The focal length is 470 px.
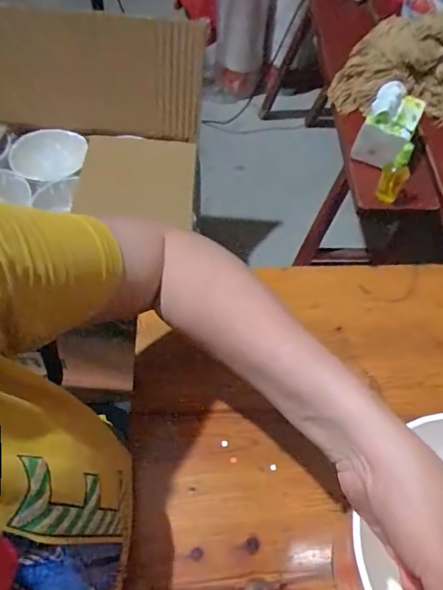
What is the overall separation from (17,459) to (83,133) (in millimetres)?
951

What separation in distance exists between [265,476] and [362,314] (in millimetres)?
223

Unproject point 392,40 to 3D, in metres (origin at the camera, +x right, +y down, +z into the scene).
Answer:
(0.374, -0.555, 1.010)

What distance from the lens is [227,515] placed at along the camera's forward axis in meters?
0.412

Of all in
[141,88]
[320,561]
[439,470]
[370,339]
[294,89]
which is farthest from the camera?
[294,89]

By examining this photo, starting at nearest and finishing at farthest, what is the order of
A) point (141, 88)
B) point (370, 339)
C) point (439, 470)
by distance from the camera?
point (439, 470), point (370, 339), point (141, 88)

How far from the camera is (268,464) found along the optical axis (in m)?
0.431

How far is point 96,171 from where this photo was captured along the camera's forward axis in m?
1.082

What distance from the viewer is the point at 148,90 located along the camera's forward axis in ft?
3.246

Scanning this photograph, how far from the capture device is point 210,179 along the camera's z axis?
176.0 centimetres

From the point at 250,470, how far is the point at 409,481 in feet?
0.691

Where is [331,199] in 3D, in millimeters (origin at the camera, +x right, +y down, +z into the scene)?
(253, -221, 1073)

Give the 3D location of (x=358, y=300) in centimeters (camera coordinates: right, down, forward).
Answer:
(16.1, 0.7, 54.7)

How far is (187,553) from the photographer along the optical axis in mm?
391

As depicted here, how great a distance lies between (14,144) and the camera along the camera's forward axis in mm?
1014

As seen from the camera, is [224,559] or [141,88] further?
[141,88]

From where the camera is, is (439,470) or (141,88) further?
(141,88)

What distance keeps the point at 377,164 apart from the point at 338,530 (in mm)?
775

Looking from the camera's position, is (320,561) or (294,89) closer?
(320,561)

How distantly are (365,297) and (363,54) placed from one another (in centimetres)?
75.3

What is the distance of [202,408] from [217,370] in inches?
1.57

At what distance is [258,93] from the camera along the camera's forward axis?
174.3 centimetres

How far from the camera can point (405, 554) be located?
0.774ft
